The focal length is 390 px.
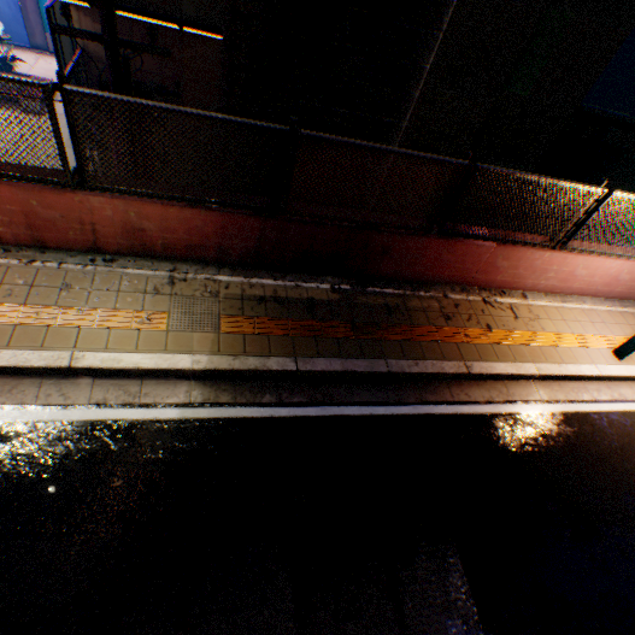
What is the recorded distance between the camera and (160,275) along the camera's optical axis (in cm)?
577

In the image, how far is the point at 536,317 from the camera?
7.46 meters

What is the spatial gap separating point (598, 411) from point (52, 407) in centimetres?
810

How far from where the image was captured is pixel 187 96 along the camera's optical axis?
1453 cm

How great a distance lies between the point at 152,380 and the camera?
4813 mm

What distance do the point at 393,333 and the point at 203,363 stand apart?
9.79 ft

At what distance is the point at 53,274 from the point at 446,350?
232 inches

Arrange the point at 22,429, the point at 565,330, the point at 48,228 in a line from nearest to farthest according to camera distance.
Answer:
1. the point at 22,429
2. the point at 48,228
3. the point at 565,330

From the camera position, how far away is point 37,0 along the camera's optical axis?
2096 centimetres

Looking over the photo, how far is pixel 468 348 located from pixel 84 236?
6.05 metres

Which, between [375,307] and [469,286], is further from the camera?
[469,286]

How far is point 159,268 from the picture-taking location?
584cm

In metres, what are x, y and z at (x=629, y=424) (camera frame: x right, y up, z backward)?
(5.26, -1.83, -6.47)

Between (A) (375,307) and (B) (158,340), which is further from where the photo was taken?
(A) (375,307)

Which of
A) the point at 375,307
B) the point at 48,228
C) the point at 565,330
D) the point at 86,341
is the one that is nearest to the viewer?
the point at 86,341

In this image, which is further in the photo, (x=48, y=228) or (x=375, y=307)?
(x=375, y=307)

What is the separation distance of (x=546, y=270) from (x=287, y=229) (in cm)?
509

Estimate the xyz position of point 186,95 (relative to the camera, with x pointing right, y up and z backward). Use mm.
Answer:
(-4765, 7948, -14491)

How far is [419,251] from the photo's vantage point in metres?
6.62

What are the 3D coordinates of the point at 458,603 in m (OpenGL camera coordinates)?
(1.53, -3.10, -3.99)

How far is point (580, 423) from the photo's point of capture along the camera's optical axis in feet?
20.4

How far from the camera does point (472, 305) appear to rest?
721cm

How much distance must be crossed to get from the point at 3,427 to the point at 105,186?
10.0 ft
